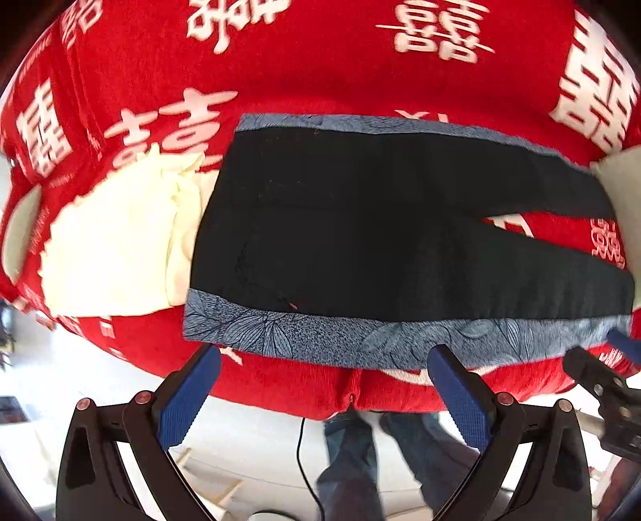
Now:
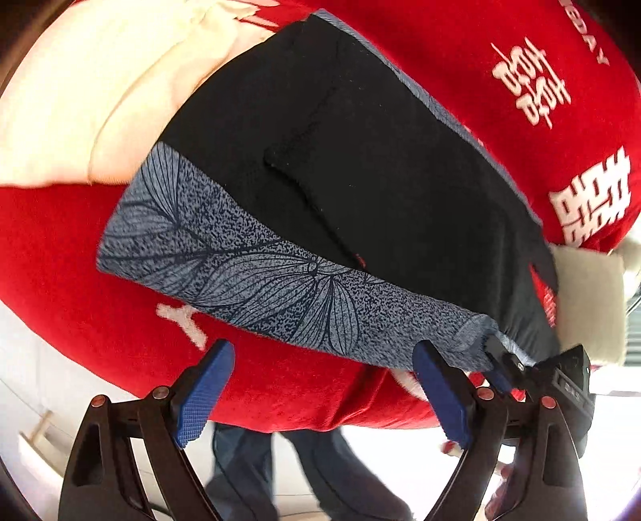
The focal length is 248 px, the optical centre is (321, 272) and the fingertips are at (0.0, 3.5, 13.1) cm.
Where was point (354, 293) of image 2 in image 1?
[284, 329]
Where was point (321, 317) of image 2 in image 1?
[270, 342]
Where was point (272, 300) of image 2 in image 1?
[248, 338]
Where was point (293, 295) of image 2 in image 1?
[256, 335]
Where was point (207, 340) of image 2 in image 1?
[241, 359]
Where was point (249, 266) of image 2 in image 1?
[237, 326]
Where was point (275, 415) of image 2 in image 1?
[296, 400]
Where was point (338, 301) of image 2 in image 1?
[276, 334]
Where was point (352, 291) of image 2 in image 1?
[283, 328]
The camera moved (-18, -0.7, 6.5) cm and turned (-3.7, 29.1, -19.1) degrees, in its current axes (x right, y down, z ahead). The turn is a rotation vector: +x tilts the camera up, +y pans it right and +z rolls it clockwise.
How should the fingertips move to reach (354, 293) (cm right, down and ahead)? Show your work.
In image 1: (284, 329)
Lens distortion: small
Without the rotation = (284, 329) rotated by (3.7, -29.1, 19.1) degrees = (114, 281)
Disparity in x = 114 - 354 = -240 px
Pixels from centre = 114 - 321 = -207 px
Depth = (focal length × move right - pixels from centre × move ahead) / disparity = (248 × (-18) - (-207) × 6.5) / (-240) = (-4464 - (-1345.5)) / (-240) = -3118.5 / (-240) = 13.0 cm
Right of the camera = (x - centre x) × depth / focal length = (354 - 321) × 13.0 / 248 = 1.7 cm
Down from the camera = (y - centre y) × depth / focal length = (293 - 272) × 13.0 / 248 = 1.1 cm
Offset = (right, down, depth) - fingertips = (1.7, 1.1, 13.0) - (0.0, 3.5, 13.1) = (1.7, -2.4, -0.1) cm
Would closing now pinch that exact spot? no
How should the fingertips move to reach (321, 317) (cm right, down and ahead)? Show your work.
In image 1: (270, 342)
Lens distortion: small
Without the rotation = (270, 342) rotated by (3.7, -29.1, 19.1) degrees = (85, 292)
Disparity in x = 85 - 321 = -236 px
Pixels from centre = 85 - 321 = -236 px
Depth = (focal length × move right - pixels from centre × move ahead) / disparity = (248 × (-18) - (-236) × 6.5) / (-236) = (-4464 - (-1534)) / (-236) = -2930 / (-236) = 12.4 cm
Right of the camera = (x - centre x) × depth / focal length = (321 - 321) × 12.4 / 248 = 0.0 cm
Down from the camera = (y - centre y) × depth / focal length = (317 - 272) × 12.4 / 248 = 2.2 cm
Offset = (right, down, depth) - fingertips = (0.0, 2.2, 12.4) - (0.0, 3.5, 13.1) = (0.0, -1.3, -0.7) cm
Would closing now pinch that exact spot? maybe
